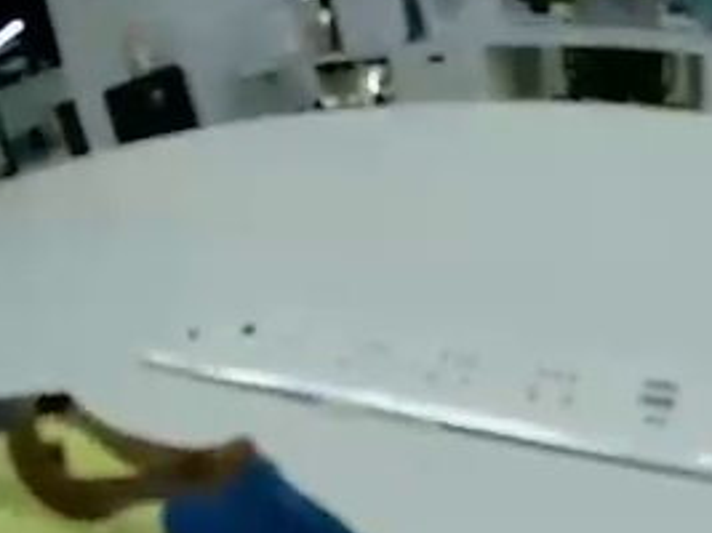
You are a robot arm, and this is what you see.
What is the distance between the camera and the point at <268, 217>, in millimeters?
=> About 474 mm.
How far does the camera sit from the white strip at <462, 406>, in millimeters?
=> About 219 mm.
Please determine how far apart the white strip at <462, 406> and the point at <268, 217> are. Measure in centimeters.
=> About 29.8 cm.
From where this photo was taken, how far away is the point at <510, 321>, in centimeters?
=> About 26.9 cm.
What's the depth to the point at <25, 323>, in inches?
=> About 15.5 in.
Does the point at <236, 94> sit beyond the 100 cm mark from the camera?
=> Yes.
